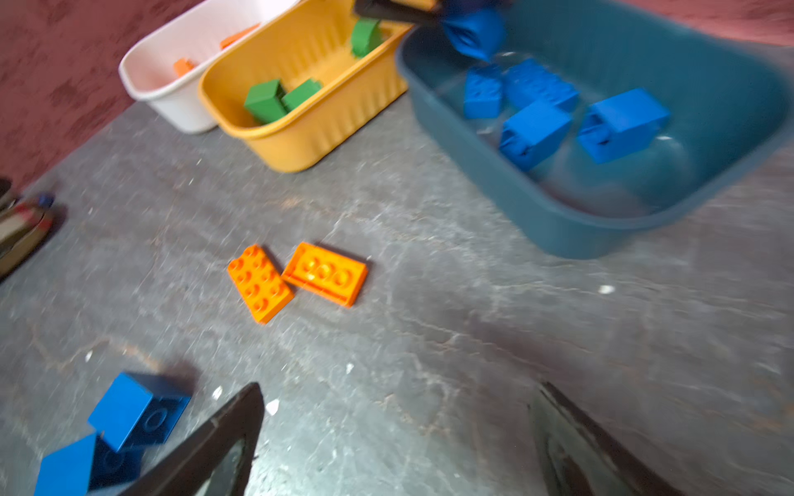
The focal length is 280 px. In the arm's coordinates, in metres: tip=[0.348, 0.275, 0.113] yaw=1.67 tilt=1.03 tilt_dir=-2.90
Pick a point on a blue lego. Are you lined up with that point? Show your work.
Blue lego: at (624, 121)
Where the gripper would land if lowered vertically: (423, 410)
Offset right in the image ≈ 0.162 m
Offset up in the image ≈ 0.168 m
Image right, in the arm's axes = (cos(yaw), sin(yaw)) = (cos(1.67), sin(1.67)) = (-0.099, 0.995)
Image up, in the arm's axes = (-sin(yaw), cos(yaw)) = (-0.995, -0.099)
Move = offset right × image right + offset up × image up = 0.162 × (-0.099, 0.995) + 0.168 × (-0.995, -0.099) = (-0.183, 0.145) m
Goal = tip + move = (0.348, 0.275) + (-0.183, 0.145) = (0.165, 0.420) m
Length of the move = √((-0.183)² + 0.145²) = 0.233 m
Lined up (within 0.02 m)? 0.233 ≥ 0.02, so no
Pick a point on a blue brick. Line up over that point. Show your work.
Blue brick: at (536, 129)
Where the gripper would land if lowered vertically: (423, 410)
Offset right in the image ≈ 0.104 m
Offset up in the image ≈ 0.174 m
Image right, in the arm's axes = (cos(yaw), sin(yaw)) = (cos(1.67), sin(1.67)) = (-0.099, 0.995)
Image up, in the arm's axes = (-sin(yaw), cos(yaw)) = (-0.995, -0.099)
Move = offset right × image right + offset up × image up = 0.104 × (-0.099, 0.995) + 0.174 × (-0.995, -0.099) = (-0.183, 0.086) m
Goal = tip + move = (0.348, 0.275) + (-0.183, 0.086) = (0.165, 0.361) m
Length of the move = √((-0.183)² + 0.086²) = 0.202 m
Lined up before the move (within 0.02 m)? 0.202 ≥ 0.02, so no
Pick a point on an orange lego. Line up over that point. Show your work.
Orange lego: at (266, 293)
Where the gripper would land if lowered vertically: (423, 410)
Offset right in the image ≈ -0.122 m
Offset up in the image ≈ 0.078 m
Image right, in the arm's axes = (cos(yaw), sin(yaw)) = (cos(1.67), sin(1.67)) = (-0.099, 0.995)
Image up, in the arm's axes = (-sin(yaw), cos(yaw)) = (-0.995, -0.099)
Move = offset right × image right + offset up × image up = -0.122 × (-0.099, 0.995) + 0.078 × (-0.995, -0.099) = (-0.066, -0.129) m
Goal = tip + move = (0.348, 0.275) + (-0.066, -0.129) = (0.282, 0.146) m
Length of the move = √((-0.066)² + (-0.129)²) = 0.145 m
Lined up before the move (within 0.02 m)? 0.145 ≥ 0.02, so no
